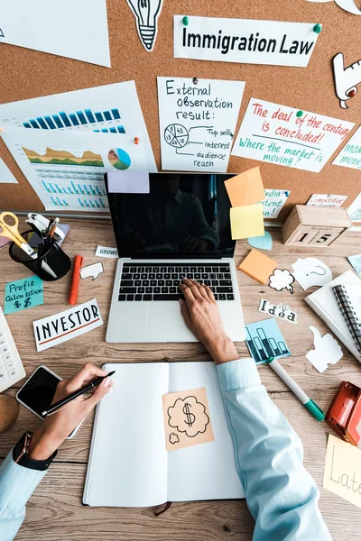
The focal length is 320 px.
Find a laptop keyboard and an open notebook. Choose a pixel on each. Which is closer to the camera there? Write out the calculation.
Laptop keyboard: at (171, 280), depth ≈ 76.5 cm
Open notebook: at (144, 447), depth ≈ 58.6 cm
Depths: 58.6 < 76.5
Closer to the camera: open notebook
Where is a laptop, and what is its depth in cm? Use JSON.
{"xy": [170, 256], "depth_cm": 79.8}
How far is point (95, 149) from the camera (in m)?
0.702
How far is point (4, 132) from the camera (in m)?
0.680
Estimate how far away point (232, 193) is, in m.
0.708
